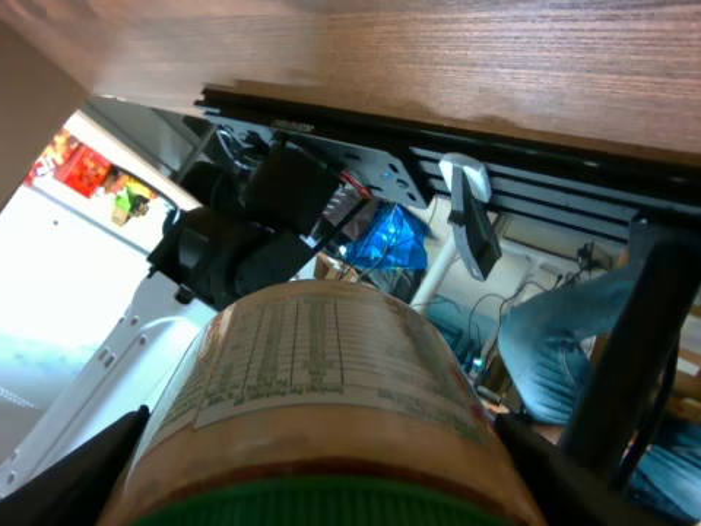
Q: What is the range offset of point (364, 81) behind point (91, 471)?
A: ~225 mm
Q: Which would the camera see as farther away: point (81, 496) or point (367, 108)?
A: point (367, 108)
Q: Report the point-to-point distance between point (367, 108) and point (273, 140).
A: ~86 mm
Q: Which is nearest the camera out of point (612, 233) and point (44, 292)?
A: point (612, 233)
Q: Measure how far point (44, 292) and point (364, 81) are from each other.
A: ~2534 mm
